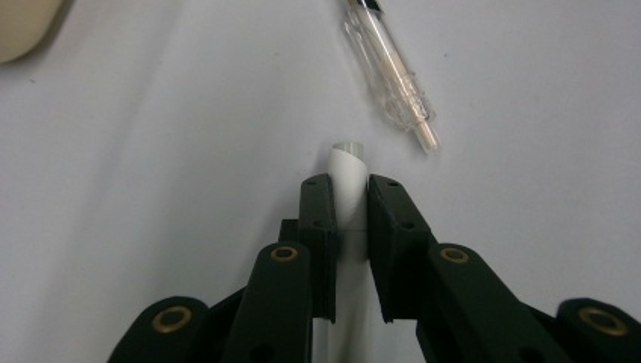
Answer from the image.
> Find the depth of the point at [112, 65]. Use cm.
13.0
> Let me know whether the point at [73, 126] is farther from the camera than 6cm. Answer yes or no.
yes
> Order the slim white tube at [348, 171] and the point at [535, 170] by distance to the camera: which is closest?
slim white tube at [348, 171]
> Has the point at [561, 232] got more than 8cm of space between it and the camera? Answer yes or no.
yes
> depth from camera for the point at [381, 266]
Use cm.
7.9
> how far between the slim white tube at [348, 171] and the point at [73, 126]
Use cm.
11.1
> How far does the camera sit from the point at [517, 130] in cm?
12.4
